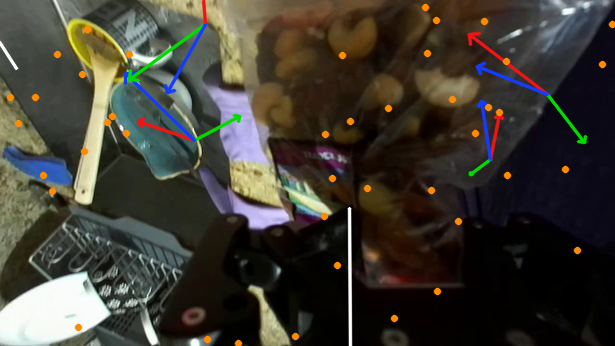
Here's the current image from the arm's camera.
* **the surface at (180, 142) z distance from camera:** 0.622 meters
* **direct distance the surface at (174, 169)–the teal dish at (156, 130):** 0.088 meters
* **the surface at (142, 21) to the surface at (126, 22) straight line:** 0.023 meters
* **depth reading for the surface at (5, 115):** 0.581 meters
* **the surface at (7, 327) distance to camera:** 0.769 meters
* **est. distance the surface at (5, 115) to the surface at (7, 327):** 0.496 meters
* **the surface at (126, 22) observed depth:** 0.486 meters
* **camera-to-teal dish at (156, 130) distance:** 0.618 meters
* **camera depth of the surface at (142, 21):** 0.501 meters
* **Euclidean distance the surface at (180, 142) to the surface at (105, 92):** 0.141 meters
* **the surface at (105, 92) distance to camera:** 0.521 meters
